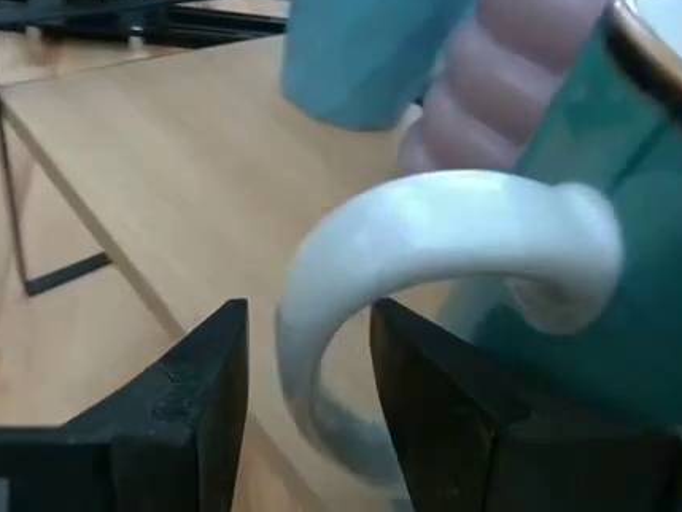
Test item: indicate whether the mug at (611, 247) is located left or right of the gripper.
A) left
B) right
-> B) right
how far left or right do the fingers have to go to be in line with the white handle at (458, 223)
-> right by 1.4 centimetres
